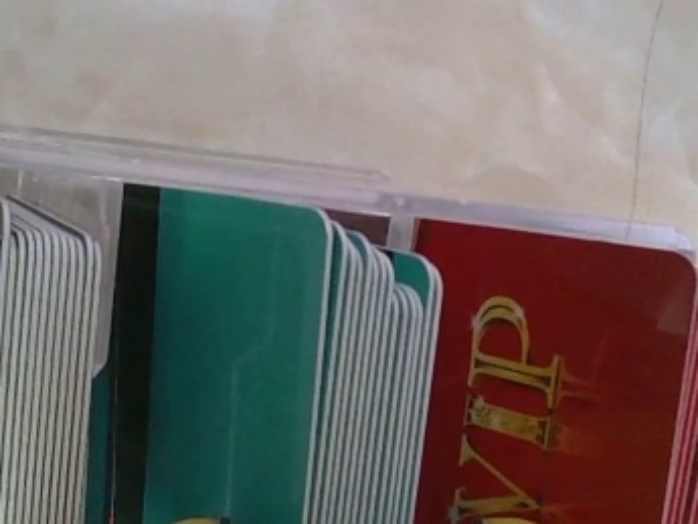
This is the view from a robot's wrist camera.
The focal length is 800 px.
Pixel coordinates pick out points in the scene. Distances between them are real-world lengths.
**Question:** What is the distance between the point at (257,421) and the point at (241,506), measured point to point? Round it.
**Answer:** 1 cm.

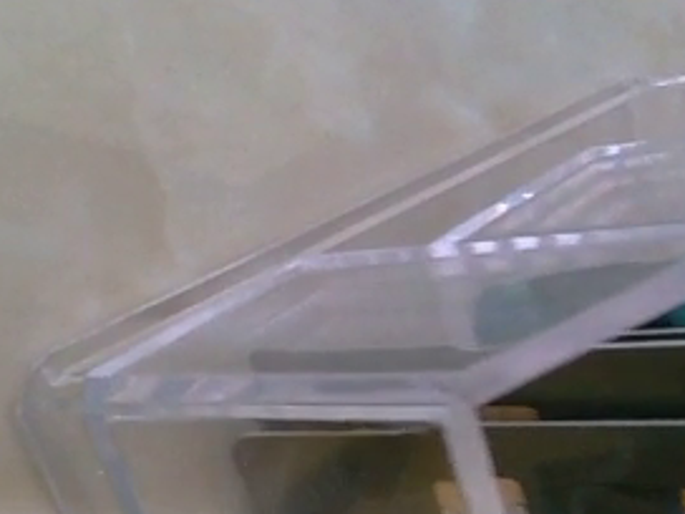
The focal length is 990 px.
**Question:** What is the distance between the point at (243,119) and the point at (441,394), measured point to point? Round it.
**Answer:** 5 cm.

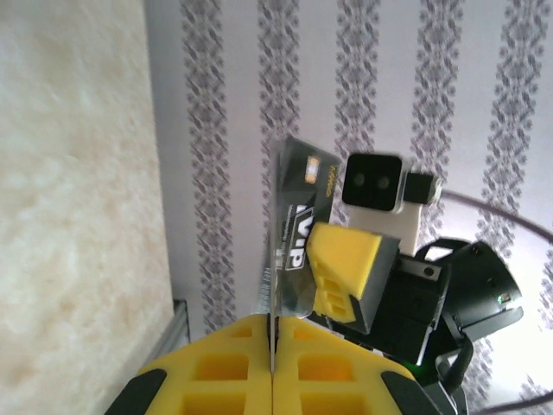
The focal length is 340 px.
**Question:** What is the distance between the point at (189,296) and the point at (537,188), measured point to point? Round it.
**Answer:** 70 cm.

